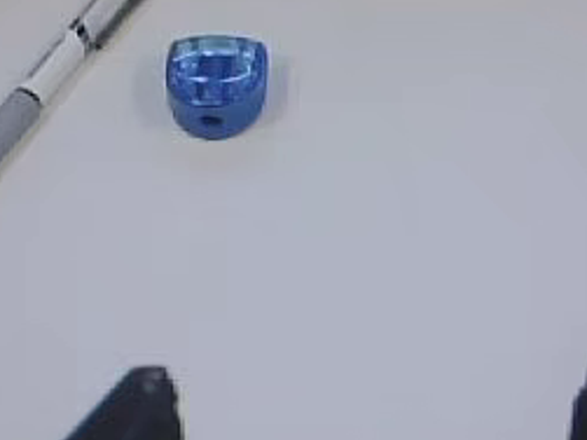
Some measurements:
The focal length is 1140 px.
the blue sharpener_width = 0.035 metres
